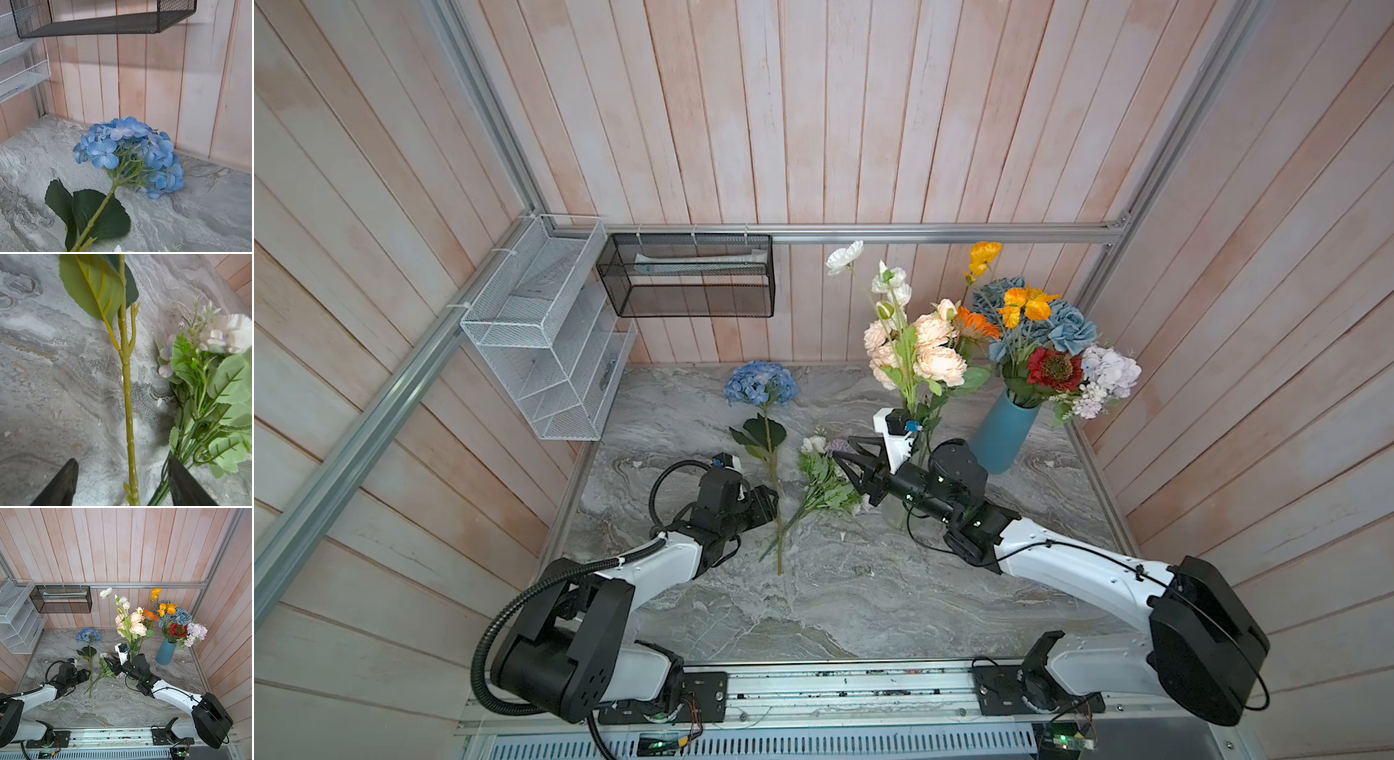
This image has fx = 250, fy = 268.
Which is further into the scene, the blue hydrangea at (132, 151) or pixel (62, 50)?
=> Pixel (62, 50)
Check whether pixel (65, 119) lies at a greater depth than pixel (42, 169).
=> Yes
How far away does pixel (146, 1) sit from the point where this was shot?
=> 21.6 inches
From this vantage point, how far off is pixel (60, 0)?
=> 25.2 inches
